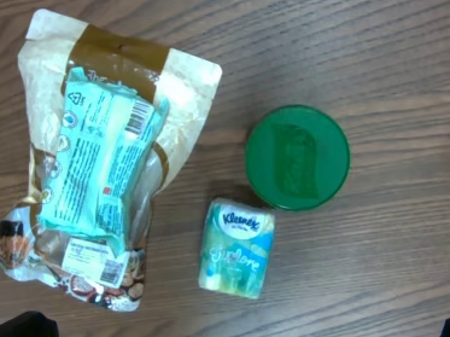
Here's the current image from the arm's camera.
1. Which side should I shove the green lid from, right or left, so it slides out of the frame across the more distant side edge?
right
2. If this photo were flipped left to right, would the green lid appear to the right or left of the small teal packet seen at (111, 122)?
left
